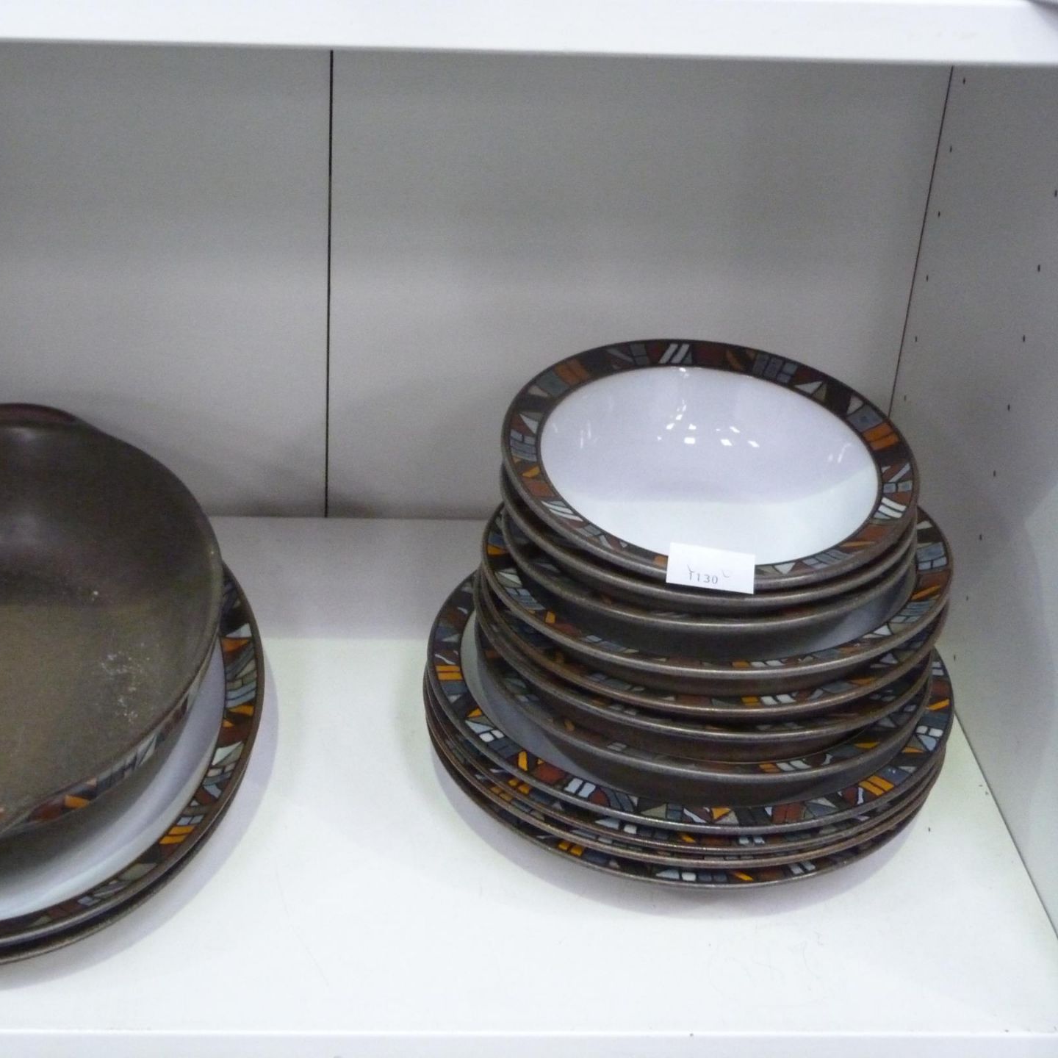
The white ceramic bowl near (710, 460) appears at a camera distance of 1010 millimetres.
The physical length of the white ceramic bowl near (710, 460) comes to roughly 189 millimetres.
